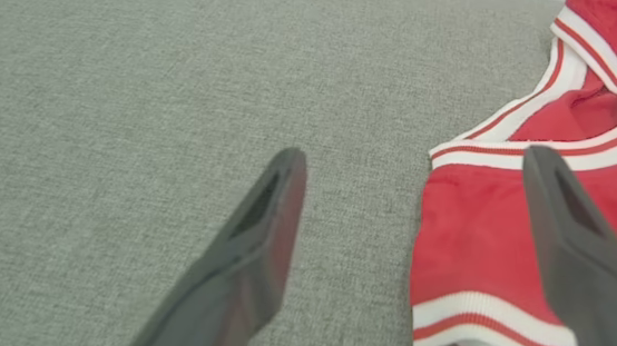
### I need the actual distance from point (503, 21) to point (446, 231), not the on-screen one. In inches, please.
8.3 in.

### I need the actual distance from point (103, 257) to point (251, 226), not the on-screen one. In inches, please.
4.7 in.

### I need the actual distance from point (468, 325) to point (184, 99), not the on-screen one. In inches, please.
6.3 in.

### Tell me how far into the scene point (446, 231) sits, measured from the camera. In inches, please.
7.2 in.

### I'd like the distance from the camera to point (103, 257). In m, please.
0.193 m.

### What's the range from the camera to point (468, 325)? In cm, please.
14.9 cm.

